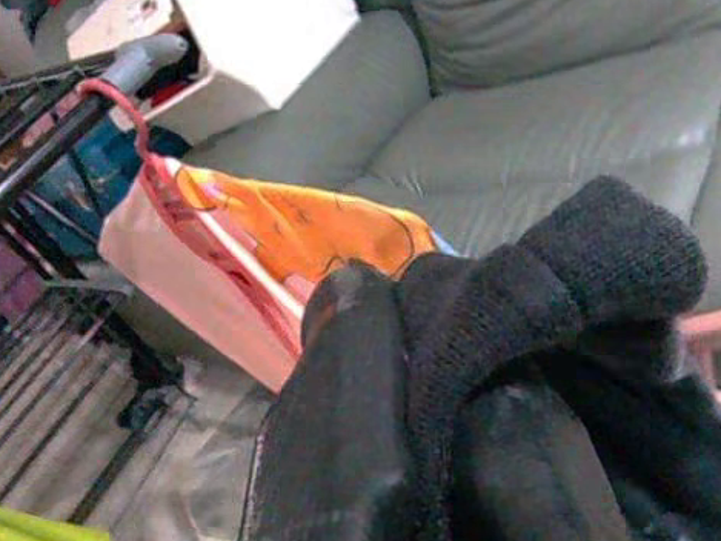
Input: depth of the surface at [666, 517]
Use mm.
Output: Estimated at 98 millimeters.
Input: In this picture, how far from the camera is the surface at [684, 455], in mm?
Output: Around 95 millimeters.
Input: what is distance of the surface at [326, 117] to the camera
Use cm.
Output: Approximately 97 centimeters.
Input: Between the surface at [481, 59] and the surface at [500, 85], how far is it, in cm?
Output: Close to 5 centimeters.
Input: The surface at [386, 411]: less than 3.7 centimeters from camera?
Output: nope
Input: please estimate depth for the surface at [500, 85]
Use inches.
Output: Depth: 39 inches.
